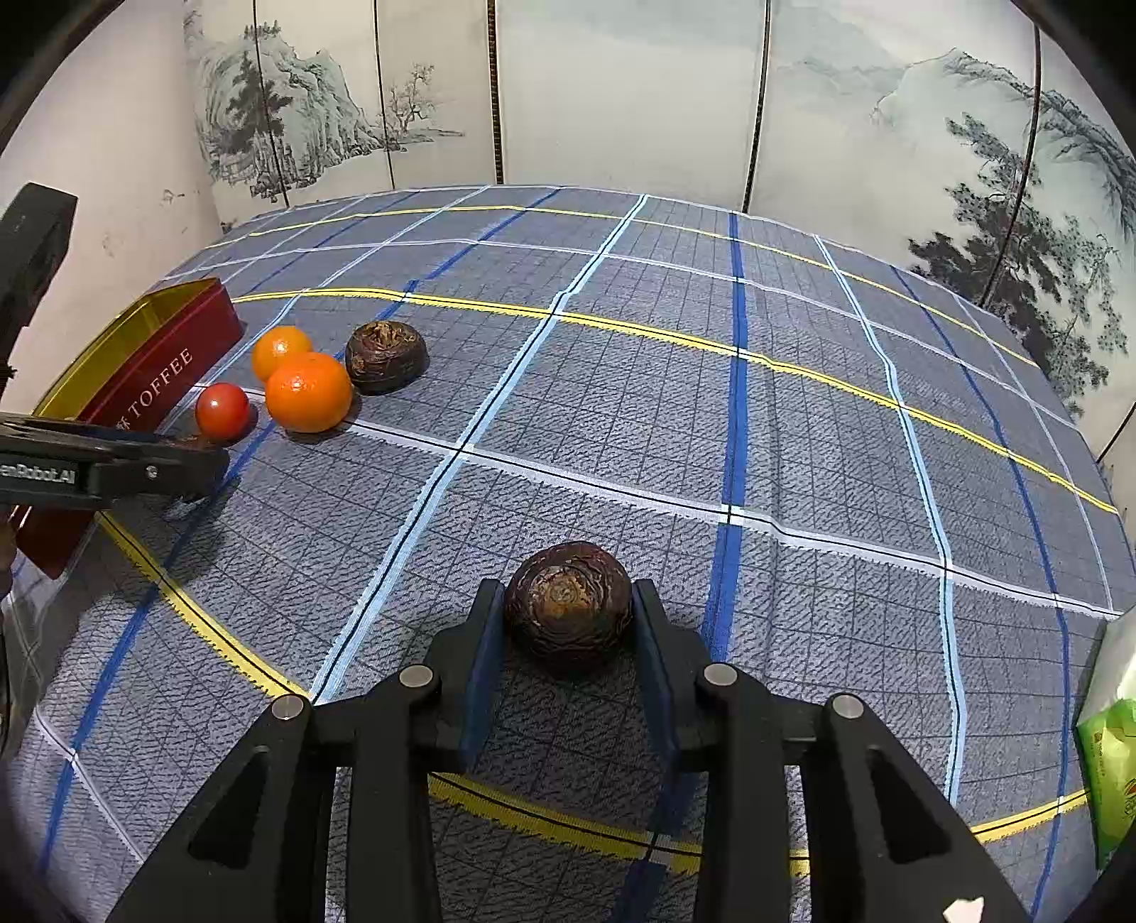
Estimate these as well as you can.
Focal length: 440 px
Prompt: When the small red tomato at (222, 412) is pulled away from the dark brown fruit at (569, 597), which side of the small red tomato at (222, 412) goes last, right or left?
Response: right

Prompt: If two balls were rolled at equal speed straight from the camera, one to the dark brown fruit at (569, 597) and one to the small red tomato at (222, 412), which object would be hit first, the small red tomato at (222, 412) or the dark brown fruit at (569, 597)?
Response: the dark brown fruit

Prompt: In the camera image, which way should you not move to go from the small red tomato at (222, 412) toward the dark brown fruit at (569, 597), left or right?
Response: left

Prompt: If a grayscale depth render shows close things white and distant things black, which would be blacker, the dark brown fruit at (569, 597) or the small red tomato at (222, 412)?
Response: the small red tomato

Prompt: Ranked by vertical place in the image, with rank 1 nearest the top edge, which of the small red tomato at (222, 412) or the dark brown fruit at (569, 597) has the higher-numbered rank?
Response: the dark brown fruit

